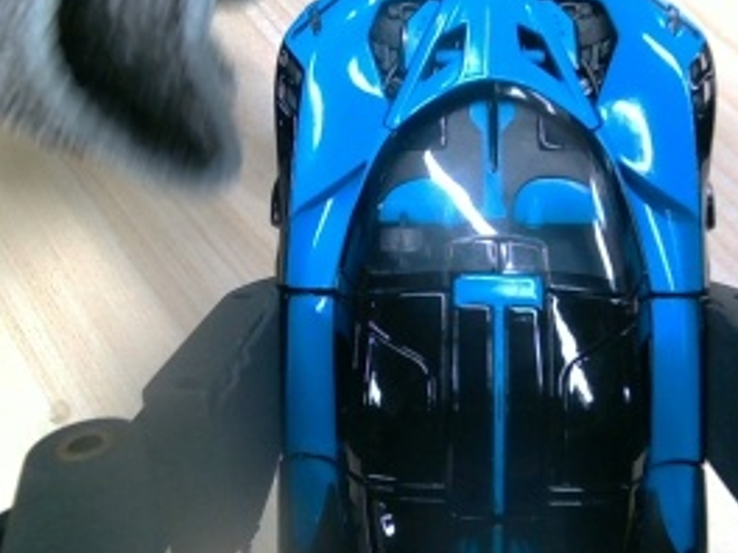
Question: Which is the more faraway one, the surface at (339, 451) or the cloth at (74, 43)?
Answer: cloth at (74, 43)

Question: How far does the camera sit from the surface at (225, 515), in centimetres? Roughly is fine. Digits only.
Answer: 7

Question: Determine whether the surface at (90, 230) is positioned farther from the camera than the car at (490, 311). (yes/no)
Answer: yes

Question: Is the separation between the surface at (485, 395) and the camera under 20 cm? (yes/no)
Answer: yes

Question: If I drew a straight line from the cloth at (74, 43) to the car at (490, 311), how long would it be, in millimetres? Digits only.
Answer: 93

